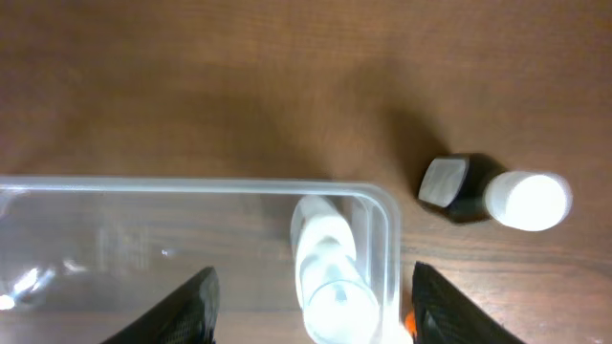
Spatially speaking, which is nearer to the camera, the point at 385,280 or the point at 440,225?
the point at 385,280

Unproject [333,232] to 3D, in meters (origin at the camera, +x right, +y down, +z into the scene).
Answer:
(0.016, 0.032, 0.161)

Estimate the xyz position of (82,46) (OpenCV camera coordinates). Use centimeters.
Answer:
(-18.2, -10.3, 25.3)

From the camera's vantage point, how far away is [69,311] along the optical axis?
10.34 inches

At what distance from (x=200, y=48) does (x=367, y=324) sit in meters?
0.237

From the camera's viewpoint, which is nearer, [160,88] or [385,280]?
[385,280]

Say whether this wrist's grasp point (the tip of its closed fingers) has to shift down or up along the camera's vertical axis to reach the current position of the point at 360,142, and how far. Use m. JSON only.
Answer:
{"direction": "up", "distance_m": 0.059}

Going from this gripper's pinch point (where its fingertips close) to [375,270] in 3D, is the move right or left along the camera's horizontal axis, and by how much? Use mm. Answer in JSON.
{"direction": "right", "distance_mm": 41}

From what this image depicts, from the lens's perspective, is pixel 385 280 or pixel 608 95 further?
pixel 608 95

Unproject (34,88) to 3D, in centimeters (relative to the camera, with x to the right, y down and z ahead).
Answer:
(-22.1, -6.8, 25.3)

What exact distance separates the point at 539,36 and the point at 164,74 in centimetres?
32.2

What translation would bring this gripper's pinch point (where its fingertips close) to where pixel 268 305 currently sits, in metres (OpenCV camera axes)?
(-0.030, 0.082, 0.174)

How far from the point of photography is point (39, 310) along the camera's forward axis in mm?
262

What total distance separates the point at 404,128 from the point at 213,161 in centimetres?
16.4

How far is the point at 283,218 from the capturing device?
26.5 cm

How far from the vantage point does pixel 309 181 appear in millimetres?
264

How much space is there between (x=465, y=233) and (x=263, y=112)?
20.4cm

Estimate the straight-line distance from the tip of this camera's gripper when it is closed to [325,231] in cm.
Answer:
6.8

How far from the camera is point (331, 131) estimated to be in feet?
0.862

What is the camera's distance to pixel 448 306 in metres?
0.071

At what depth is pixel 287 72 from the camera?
10.20 inches

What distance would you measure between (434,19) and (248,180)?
0.209 m

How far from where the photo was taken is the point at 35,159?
0.256 meters

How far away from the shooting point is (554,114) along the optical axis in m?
0.269

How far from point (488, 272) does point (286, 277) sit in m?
0.179
